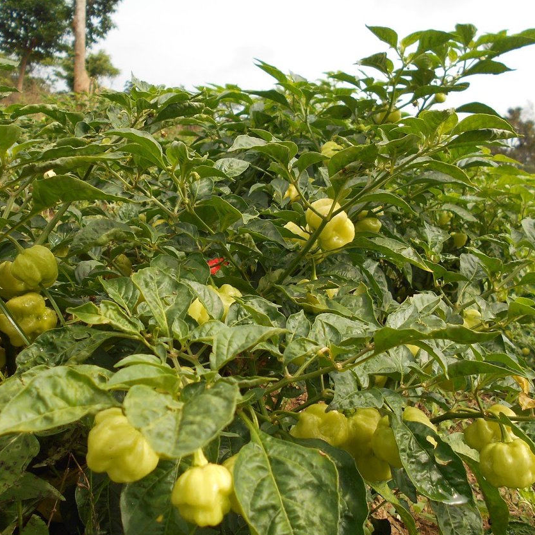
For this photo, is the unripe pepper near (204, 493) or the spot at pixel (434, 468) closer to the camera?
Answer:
unripe pepper near (204, 493)
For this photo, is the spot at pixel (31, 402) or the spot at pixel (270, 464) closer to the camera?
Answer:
spot at pixel (31, 402)
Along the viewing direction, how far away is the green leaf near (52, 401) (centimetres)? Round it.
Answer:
35
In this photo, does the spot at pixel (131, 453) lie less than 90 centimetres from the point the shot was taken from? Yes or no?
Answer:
Yes
